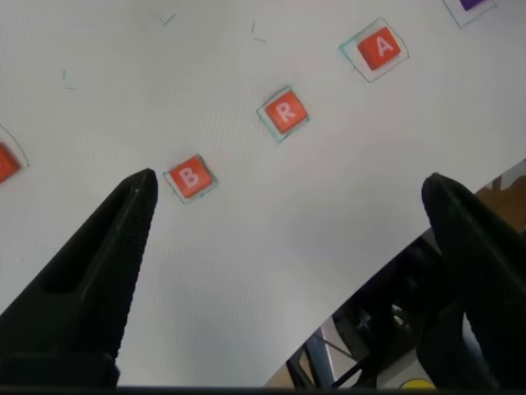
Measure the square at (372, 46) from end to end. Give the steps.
Physical span ≈ 4.9 cm
Edge pixels: (361, 31), (389, 70)
Apparent span = √((389 − 361)² + (70 − 31)²) = 48 px
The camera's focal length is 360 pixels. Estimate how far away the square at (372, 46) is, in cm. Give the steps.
Depth = focal length × physical span / apparent span = 360 × 4.9 / 48 = 36.8 cm
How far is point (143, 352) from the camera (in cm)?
33.9
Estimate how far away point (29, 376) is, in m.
0.061
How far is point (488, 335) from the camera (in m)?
0.089
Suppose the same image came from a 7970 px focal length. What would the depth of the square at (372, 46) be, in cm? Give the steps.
Depth = focal length × physical span / apparent span = 7970 × 4.9 / 48 = 813.6 cm
